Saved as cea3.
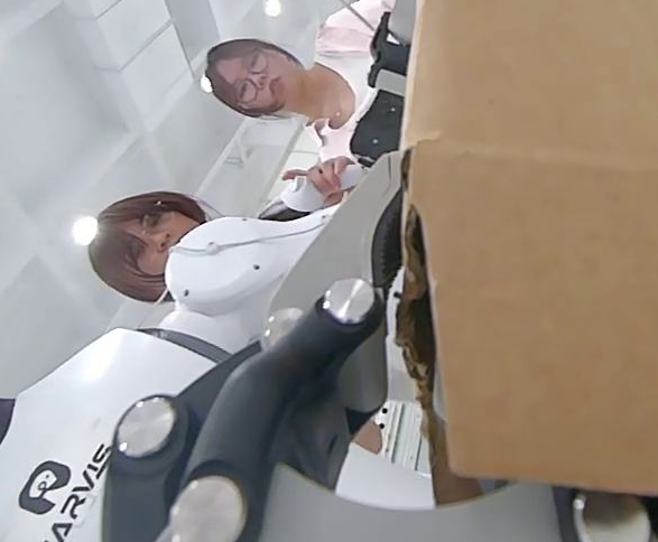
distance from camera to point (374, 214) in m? Close to 0.11 meters.
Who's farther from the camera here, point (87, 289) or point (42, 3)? That's point (87, 289).
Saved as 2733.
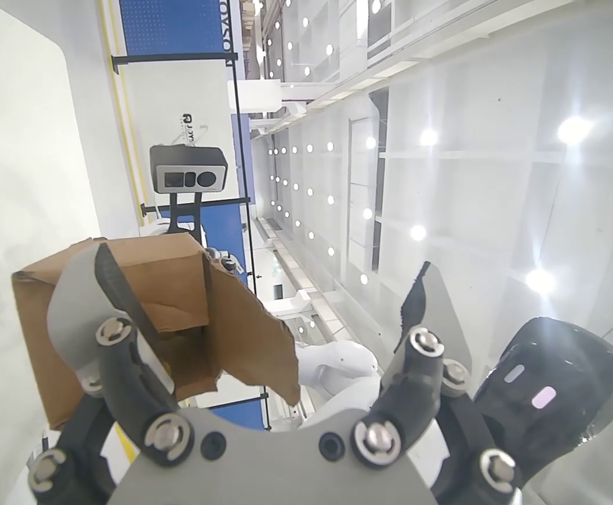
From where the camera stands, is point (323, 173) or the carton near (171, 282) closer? Looks like the carton near (171, 282).
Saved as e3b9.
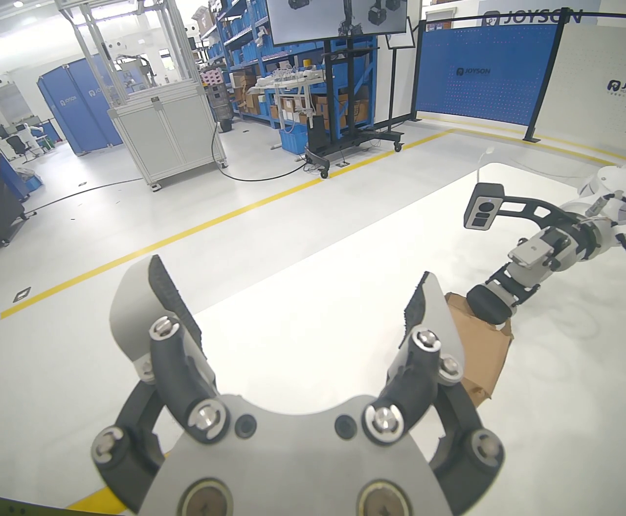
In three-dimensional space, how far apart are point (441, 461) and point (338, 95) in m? Best guess: 3.13 meters.
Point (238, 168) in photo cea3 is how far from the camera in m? Close to 5.78 meters.
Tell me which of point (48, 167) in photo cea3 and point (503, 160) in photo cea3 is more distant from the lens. Point (48, 167) in photo cea3 is farther.
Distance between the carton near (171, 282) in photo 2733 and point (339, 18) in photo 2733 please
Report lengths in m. The distance is about 7.35 meters.
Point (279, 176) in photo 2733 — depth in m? Its depth is about 8.61 meters.
